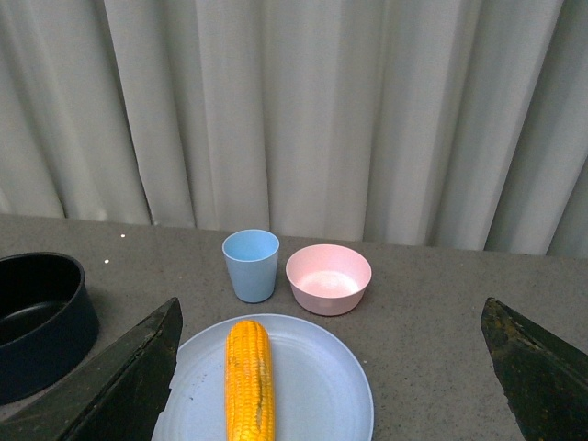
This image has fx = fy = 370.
hand lateral shift for the plate at (323, 392): 2.3 cm to the right
Up/down to aim the fingers at the plate at (323, 392) (camera frame): down
tool-frame move to the corn at (248, 358): 5.5 cm to the left, 23.3 cm down and 17.6 cm forward
fingertip advance needed to reach the plate at (323, 392): 17.1 cm
